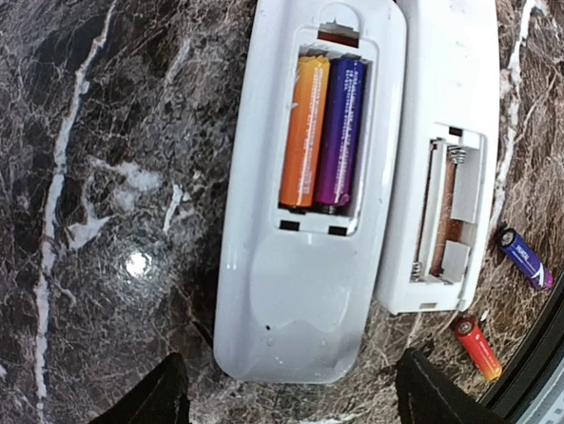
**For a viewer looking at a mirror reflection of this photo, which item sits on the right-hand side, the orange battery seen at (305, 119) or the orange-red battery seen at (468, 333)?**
the orange battery

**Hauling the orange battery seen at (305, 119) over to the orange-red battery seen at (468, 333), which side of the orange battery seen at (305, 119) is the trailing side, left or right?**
left

